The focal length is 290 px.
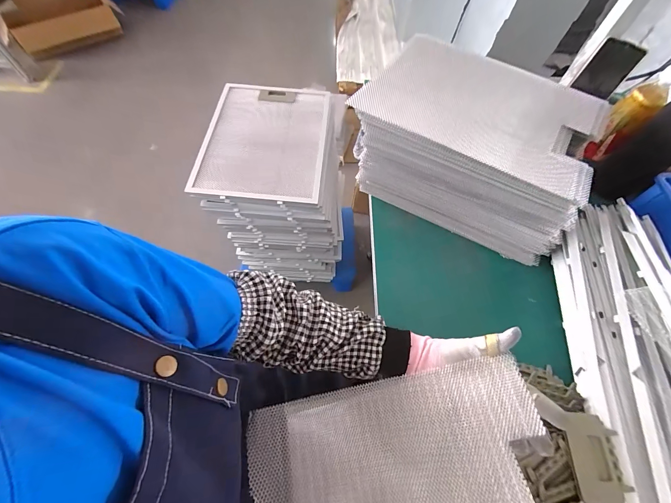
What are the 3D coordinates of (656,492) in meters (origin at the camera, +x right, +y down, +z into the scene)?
(0.369, 0.277, 0.338)

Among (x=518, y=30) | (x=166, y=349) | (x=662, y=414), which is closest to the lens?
(x=166, y=349)

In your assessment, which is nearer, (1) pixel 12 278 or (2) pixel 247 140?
(1) pixel 12 278

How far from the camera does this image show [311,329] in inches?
15.30

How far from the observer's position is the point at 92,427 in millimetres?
173

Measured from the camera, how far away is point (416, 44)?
0.58 meters

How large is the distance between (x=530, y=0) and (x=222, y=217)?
1615 mm

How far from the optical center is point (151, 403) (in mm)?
211

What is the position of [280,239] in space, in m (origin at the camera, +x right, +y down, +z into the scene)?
(-0.142, -0.030, 0.763)

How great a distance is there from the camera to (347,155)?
1932mm

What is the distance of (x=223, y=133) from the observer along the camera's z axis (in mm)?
716

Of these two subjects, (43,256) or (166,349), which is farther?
(166,349)

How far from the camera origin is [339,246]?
0.86m

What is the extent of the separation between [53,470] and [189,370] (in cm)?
9.2

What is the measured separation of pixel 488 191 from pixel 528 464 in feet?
1.17

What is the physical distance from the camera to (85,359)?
0.597 ft

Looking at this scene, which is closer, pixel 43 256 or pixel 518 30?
pixel 43 256

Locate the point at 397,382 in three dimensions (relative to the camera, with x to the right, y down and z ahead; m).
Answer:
(0.079, 0.166, 0.371)

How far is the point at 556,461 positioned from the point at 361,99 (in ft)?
1.88

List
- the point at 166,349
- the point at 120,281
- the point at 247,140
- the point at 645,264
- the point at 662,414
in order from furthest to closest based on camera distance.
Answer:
the point at 247,140 → the point at 645,264 → the point at 662,414 → the point at 166,349 → the point at 120,281

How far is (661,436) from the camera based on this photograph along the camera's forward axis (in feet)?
1.16

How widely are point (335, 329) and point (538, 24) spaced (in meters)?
1.80

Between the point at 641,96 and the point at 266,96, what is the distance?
77.9 centimetres
